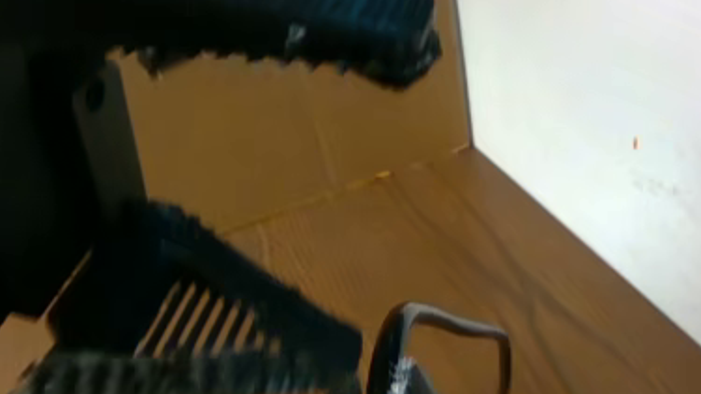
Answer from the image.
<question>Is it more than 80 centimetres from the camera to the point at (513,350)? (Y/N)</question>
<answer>N</answer>
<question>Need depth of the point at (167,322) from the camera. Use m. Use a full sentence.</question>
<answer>From where the picture was taken, the point at (167,322) is about 0.155 metres away.</answer>
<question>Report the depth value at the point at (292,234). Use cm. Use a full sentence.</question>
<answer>From the viewpoint of this photo, the point at (292,234) is 83.3 centimetres away.</answer>
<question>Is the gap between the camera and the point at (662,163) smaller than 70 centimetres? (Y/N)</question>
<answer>Y</answer>
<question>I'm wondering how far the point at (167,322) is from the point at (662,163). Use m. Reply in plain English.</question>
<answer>Straight-line distance, the point at (662,163) to the point at (167,322): 0.482 metres.</answer>
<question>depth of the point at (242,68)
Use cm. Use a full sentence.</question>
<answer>Seen from the camera, the point at (242,68) lies at a depth of 77.5 centimetres.</answer>
